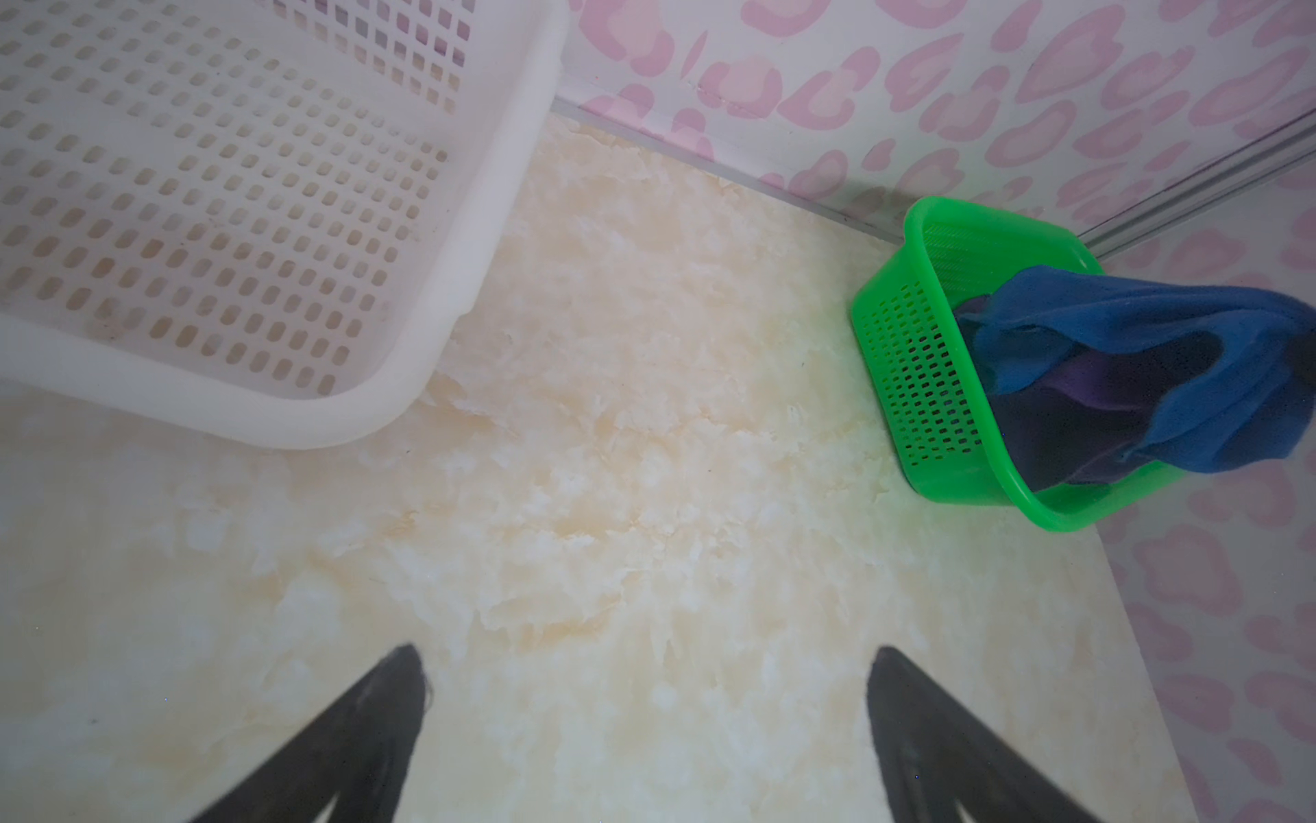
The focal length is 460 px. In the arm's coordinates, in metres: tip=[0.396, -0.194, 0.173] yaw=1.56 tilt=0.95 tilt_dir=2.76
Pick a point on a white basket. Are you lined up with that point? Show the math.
White basket: at (262, 164)
Spot straight below the gripper: (489, 644)
Error right in the image: about -0.143 m
Error up in the image: about 0.219 m
Image right, in the arm's axes = (cos(yaw), sin(yaw)) = (cos(1.56), sin(1.56)) = (0.011, 1.000)
Image up, in the arm's axes = (-sin(yaw), cos(yaw)) = (-1.000, 0.011)
Move = error right * image right + error up * image up = -0.143 * (0.011, 1.000) + 0.219 * (-1.000, 0.011) = (-0.221, -0.141) m
Goal = tip + move = (0.396, -0.194) + (-0.221, -0.141) = (0.175, -0.335) m
Distance to move = sqrt((-0.221)^2 + (-0.141)^2) = 0.262 m
Lined up (within 0.02 m)? 0.262 >= 0.02, so no
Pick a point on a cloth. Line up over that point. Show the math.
Cloth: at (1131, 372)
Spot straight below the gripper: (489, 644)
Error right in the image: about 0.394 m
Error up in the image: about 0.156 m
Image right, in the arm's axes = (cos(yaw), sin(yaw)) = (cos(1.56), sin(1.56)) = (0.011, 1.000)
Image up, in the arm's axes = (-sin(yaw), cos(yaw)) = (-1.000, 0.011)
Move = error right * image right + error up * image up = 0.394 * (0.011, 1.000) + 0.156 * (-1.000, 0.011) = (-0.152, 0.396) m
Goal = tip + move = (0.396, -0.194) + (-0.152, 0.396) = (0.244, 0.202) m
Distance to move = sqrt((-0.152)^2 + 0.396^2) = 0.424 m
Already lined up (within 0.02 m)? 0.424 >= 0.02, so no
